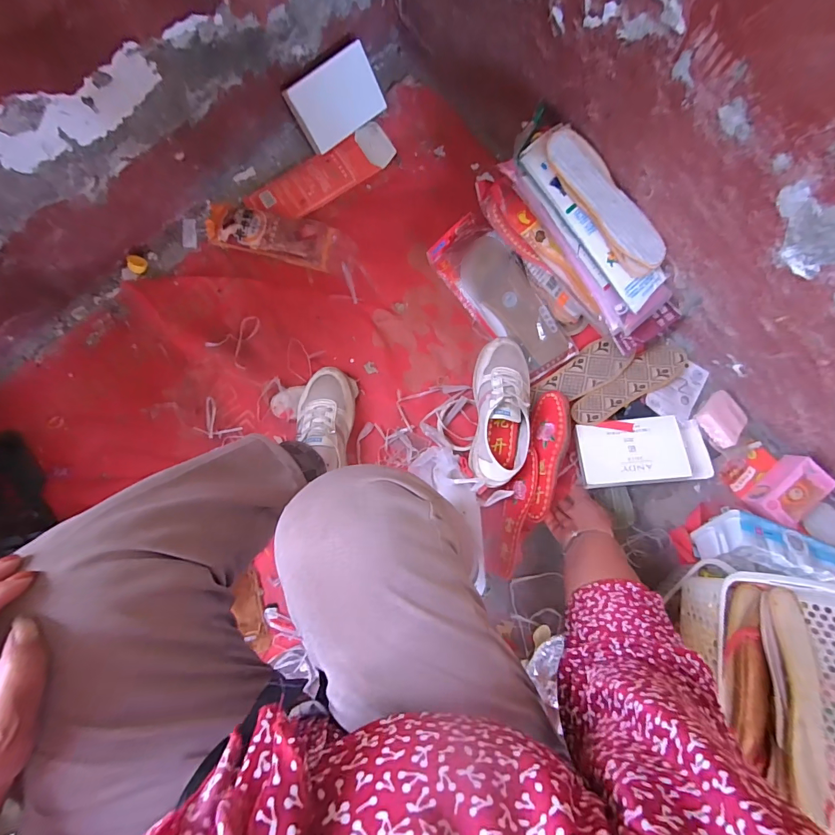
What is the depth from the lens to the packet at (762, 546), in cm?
68.2
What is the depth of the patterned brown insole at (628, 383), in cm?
76.4
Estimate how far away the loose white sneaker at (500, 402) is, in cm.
70.5
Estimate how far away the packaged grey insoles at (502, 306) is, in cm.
75.8
